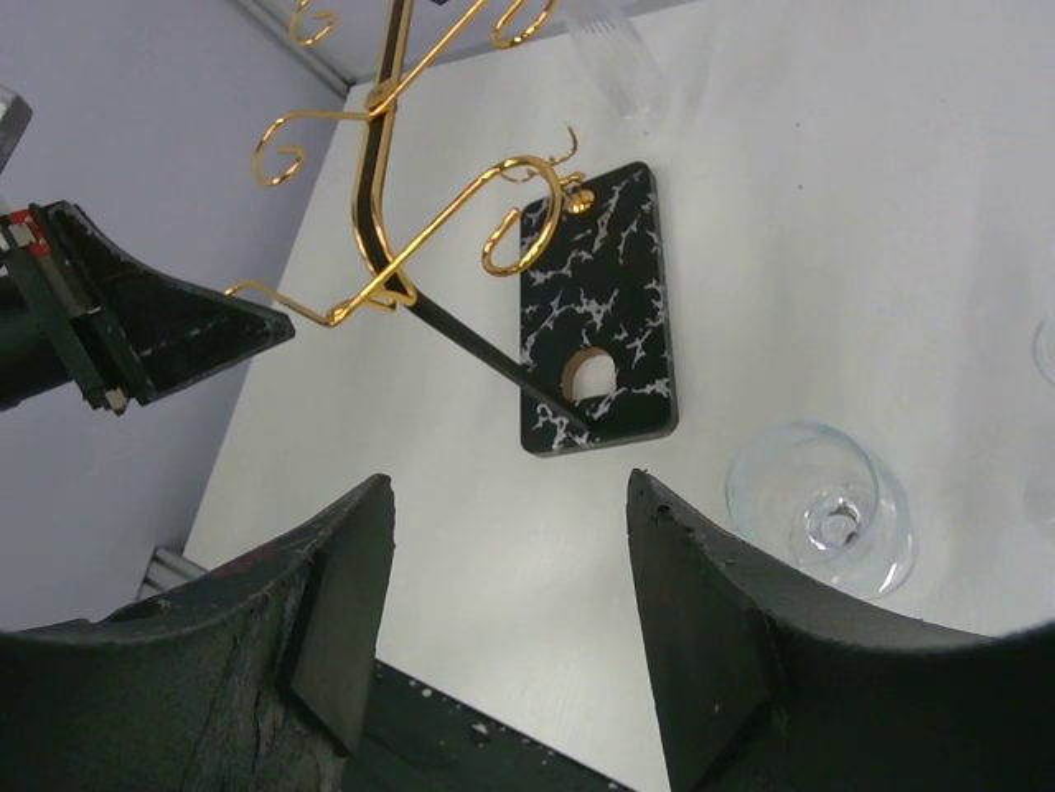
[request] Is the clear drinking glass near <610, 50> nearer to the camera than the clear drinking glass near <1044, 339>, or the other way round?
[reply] the clear drinking glass near <1044, 339>
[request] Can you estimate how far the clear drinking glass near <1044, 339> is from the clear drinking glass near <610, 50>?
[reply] 49.3 centimeters
